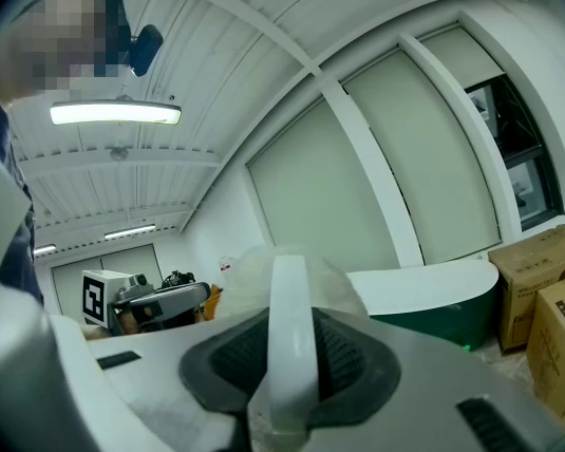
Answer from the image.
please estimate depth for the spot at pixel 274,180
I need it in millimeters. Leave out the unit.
2039

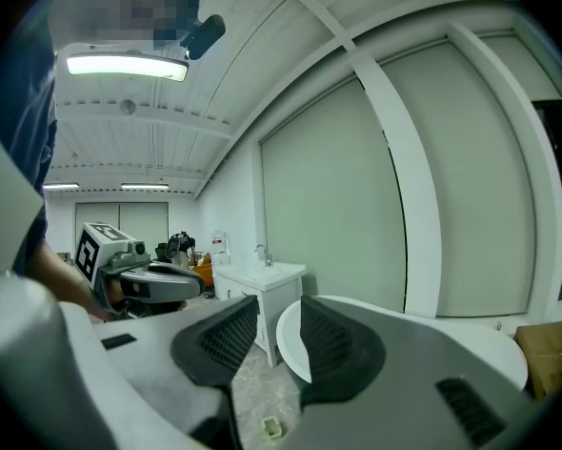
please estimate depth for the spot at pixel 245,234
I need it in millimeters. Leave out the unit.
1894

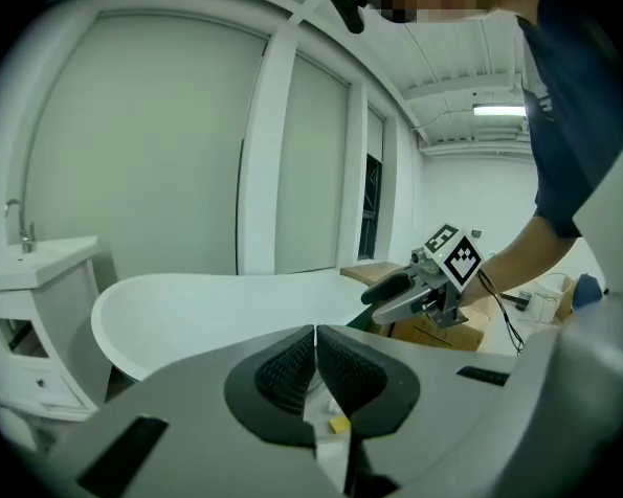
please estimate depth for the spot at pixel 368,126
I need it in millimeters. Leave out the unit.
1575

